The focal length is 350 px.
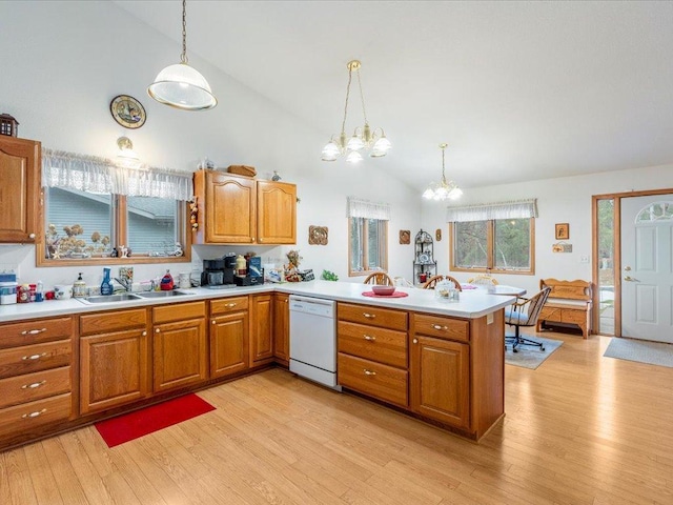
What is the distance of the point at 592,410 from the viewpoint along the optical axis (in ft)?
9.17

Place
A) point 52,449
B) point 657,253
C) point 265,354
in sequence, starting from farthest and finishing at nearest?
point 657,253 → point 265,354 → point 52,449

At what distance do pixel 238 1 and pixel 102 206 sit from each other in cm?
224

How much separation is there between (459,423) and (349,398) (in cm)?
102

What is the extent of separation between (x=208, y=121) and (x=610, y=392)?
15.9 ft

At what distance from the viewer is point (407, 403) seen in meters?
2.64

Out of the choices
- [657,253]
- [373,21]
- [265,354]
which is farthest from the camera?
[657,253]

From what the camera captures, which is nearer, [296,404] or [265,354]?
[296,404]

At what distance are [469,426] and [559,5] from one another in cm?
307

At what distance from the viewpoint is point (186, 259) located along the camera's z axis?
3791 millimetres

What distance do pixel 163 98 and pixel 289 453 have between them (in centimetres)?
243

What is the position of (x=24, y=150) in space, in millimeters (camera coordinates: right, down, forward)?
(-2302, -749, 2562)

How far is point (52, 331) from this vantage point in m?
2.44

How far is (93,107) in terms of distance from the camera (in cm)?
315

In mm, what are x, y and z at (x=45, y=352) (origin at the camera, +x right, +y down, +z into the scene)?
(-2019, 697, 2410)

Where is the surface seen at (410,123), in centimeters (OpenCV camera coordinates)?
(94, -164, 442)

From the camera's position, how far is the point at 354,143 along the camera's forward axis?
279cm

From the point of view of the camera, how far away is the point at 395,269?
6.52m

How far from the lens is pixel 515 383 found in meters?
3.41

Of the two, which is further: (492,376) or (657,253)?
(657,253)

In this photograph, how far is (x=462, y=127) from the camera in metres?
4.34

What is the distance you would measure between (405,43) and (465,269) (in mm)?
4513
